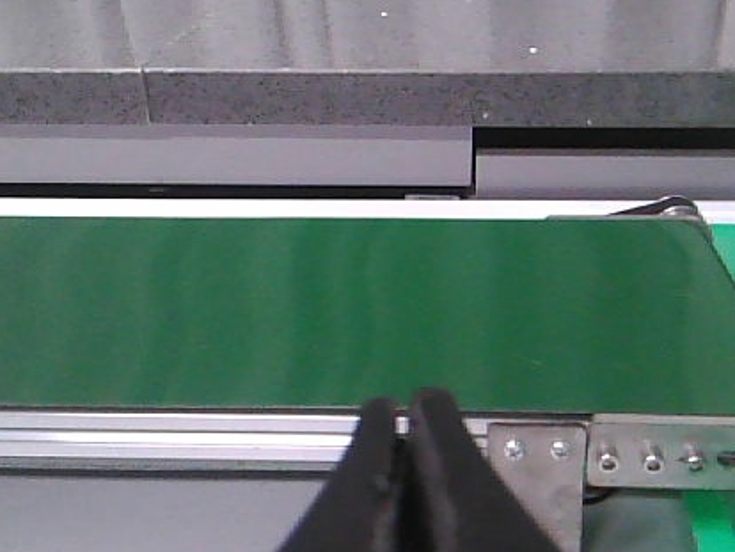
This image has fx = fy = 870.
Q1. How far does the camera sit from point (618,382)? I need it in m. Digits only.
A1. 0.314

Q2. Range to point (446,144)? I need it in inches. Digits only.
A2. 23.8

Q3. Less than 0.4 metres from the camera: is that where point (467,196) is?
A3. no

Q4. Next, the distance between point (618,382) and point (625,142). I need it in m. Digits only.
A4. 0.329

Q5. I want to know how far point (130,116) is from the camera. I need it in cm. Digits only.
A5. 59.3

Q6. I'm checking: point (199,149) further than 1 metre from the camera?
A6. no

